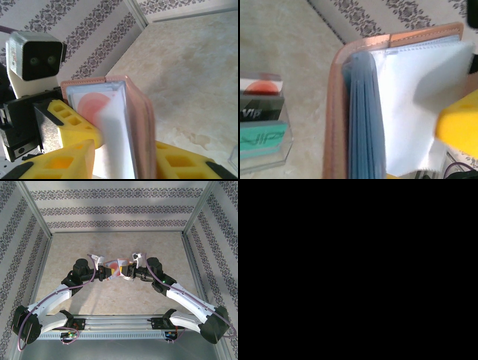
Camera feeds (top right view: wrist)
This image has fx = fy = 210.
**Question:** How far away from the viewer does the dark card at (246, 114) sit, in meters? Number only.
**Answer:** 0.288

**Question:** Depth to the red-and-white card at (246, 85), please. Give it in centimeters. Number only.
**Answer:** 28.7

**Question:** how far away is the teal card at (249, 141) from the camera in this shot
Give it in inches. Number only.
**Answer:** 10.9

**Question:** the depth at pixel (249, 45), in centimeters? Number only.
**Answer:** 43.8

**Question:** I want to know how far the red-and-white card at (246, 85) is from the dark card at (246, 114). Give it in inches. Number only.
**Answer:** 1.5

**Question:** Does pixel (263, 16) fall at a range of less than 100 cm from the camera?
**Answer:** Yes

